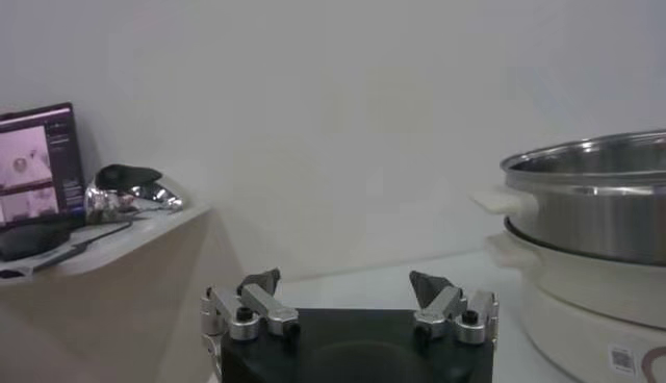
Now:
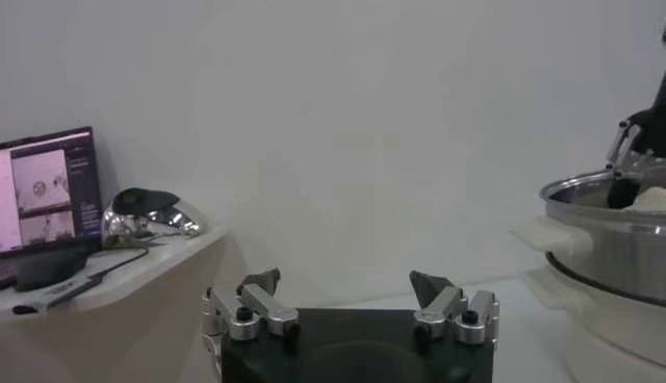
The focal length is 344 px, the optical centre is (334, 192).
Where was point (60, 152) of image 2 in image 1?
[40, 128]
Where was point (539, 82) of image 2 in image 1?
[511, 62]
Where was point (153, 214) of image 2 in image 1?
[136, 190]
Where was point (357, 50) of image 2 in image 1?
[336, 28]
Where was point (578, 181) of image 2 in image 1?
[537, 154]
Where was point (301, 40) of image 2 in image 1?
[280, 17]
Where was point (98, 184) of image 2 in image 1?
[80, 161]
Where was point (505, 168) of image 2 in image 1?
[477, 144]
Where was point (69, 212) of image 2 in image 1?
[51, 189]
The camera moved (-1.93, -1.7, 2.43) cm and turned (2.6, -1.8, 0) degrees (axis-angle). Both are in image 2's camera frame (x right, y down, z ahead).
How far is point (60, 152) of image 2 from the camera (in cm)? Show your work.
In image 1: (40, 128)
Lens distortion: small
With the camera's turn undone = (40, 128) rotated by (-2.6, 1.8, 0) degrees = (60, 145)
Disparity in y = 145 − 152 = -7 px, too small to triangulate
Depth by eye ≈ 73.9 cm
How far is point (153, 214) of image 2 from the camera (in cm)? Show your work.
In image 1: (136, 190)
Lens distortion: small
With the camera's turn undone = (136, 190) rotated by (-2.6, 1.8, 0) degrees = (150, 206)
Disparity in y = 206 − 214 = -8 px, too small to triangulate
Depth by eye ≈ 67.2 cm
